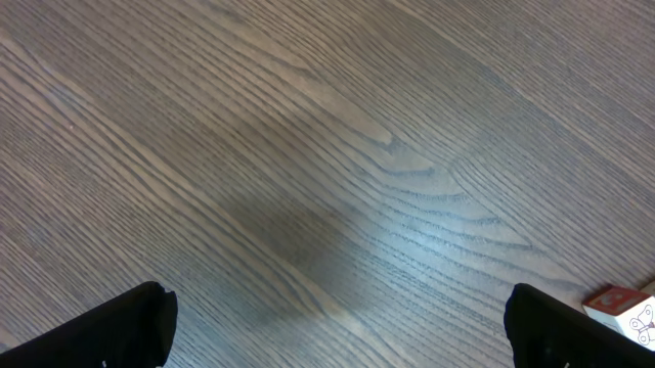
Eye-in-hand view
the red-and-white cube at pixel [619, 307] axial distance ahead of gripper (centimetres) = 9
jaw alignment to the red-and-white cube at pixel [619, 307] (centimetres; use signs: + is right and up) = [+20, -10]
